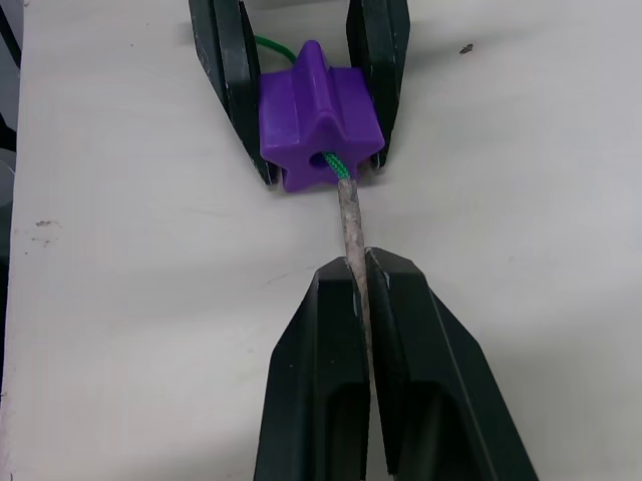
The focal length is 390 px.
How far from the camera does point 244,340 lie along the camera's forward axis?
105mm

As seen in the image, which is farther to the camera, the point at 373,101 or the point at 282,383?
the point at 373,101

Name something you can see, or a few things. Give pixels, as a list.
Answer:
- lace [350,223]

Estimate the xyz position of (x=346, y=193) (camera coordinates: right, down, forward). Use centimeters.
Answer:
(0.7, -1.1, 10.3)

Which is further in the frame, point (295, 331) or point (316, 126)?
point (316, 126)

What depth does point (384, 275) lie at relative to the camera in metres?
0.08

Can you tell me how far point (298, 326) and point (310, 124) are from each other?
59 mm

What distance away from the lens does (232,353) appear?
10.4cm

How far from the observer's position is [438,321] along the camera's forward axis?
0.224 ft

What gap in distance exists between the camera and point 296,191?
0.13 meters

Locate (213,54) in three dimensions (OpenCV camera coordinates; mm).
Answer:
(-32, -54, 115)

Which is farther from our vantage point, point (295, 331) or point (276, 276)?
point (276, 276)

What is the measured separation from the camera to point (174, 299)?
111 millimetres

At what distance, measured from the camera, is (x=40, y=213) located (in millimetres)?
123

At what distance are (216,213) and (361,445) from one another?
82 millimetres

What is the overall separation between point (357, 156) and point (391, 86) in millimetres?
26

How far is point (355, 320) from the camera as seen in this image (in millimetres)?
67
